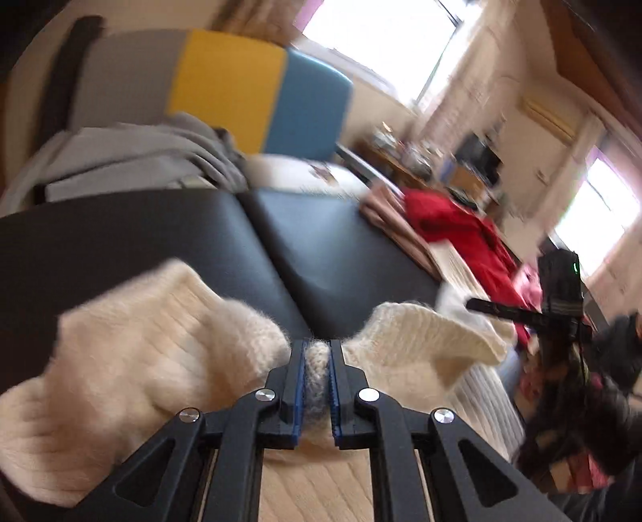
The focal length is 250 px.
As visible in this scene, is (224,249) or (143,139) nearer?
(224,249)

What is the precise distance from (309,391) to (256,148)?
94.3 cm

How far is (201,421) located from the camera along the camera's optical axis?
6.1 centimetres

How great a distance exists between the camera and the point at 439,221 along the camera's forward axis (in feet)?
1.581

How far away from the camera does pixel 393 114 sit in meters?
1.334

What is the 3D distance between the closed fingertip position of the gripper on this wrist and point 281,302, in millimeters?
126

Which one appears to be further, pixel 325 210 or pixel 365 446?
pixel 325 210

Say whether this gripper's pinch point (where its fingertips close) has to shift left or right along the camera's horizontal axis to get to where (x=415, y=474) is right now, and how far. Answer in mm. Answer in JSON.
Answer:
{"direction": "right", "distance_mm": 24}

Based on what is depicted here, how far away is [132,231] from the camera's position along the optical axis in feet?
0.758

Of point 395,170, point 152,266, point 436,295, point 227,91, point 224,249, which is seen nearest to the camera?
point 152,266

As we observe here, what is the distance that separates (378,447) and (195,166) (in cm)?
68.1

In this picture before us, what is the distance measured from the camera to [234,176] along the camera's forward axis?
66.2cm

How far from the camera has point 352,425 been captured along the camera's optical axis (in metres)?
0.067

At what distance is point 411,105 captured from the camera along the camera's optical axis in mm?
1361

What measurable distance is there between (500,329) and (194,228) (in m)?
0.426

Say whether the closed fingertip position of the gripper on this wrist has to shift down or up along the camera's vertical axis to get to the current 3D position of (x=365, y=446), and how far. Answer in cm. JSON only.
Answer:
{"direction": "down", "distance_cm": 1.8}

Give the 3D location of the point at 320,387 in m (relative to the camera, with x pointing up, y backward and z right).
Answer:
(-0.046, -0.100, 0.002)

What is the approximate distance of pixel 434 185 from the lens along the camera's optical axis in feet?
4.056

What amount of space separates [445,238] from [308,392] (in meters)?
0.508

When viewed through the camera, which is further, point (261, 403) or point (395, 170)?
point (395, 170)

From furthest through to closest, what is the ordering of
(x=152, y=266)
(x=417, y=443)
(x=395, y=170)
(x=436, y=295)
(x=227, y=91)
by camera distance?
(x=395, y=170) → (x=227, y=91) → (x=436, y=295) → (x=152, y=266) → (x=417, y=443)

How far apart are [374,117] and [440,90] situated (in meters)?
0.563

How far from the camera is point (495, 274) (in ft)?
1.415

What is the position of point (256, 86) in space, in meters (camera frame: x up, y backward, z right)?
(0.690, -0.663, -0.212)

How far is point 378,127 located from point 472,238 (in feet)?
3.858

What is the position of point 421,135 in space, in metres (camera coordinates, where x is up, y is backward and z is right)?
(1.016, -1.419, 0.742)

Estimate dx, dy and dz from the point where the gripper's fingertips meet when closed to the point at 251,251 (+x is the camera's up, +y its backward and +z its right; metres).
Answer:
(0.069, -0.158, -0.076)
